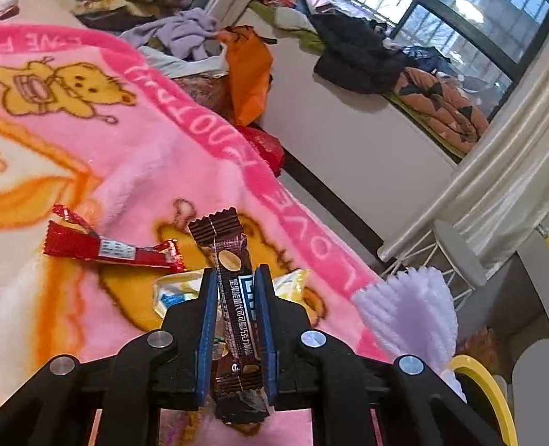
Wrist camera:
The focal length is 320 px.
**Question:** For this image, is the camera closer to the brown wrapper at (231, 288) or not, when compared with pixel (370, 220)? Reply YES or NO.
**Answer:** YES

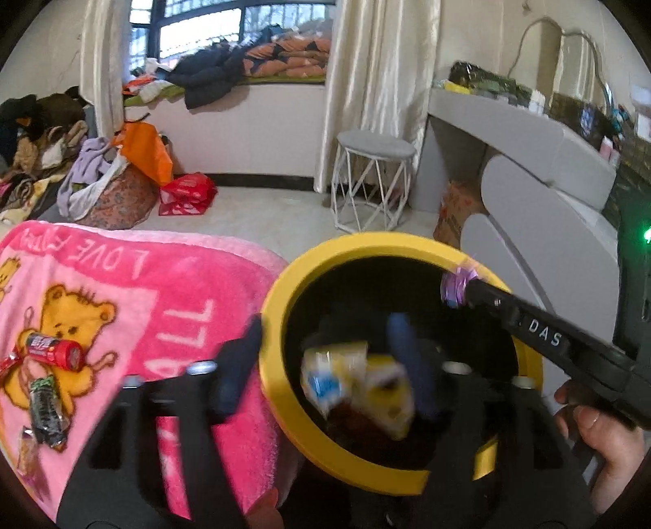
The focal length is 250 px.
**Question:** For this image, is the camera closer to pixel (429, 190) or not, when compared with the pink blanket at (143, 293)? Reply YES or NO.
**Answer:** NO

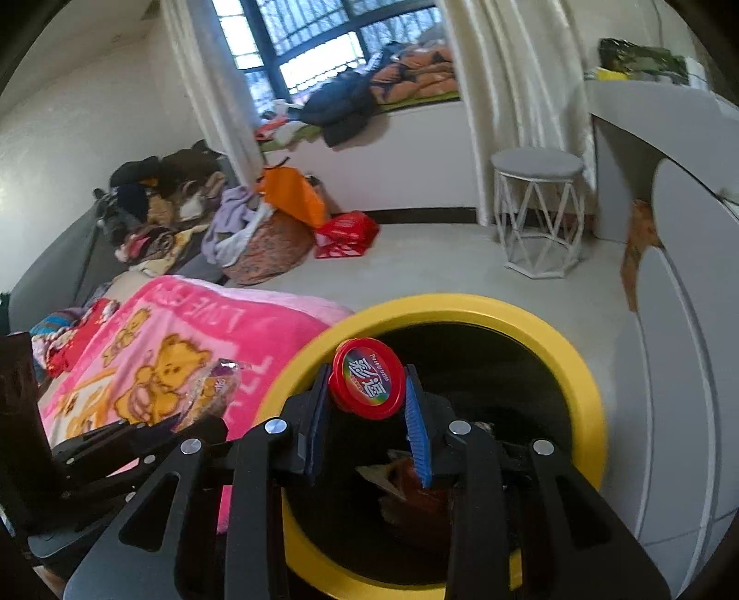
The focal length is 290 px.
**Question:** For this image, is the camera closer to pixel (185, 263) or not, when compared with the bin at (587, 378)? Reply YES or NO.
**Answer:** NO

